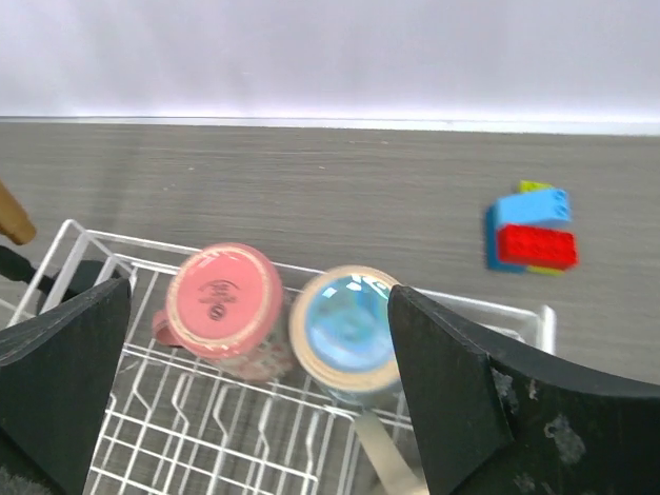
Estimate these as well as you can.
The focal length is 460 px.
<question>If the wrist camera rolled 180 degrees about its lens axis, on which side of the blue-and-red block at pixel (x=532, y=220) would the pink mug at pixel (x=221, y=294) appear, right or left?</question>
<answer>right</answer>
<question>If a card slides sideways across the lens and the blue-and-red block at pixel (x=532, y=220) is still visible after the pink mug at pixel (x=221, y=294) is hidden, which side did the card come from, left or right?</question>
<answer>left</answer>
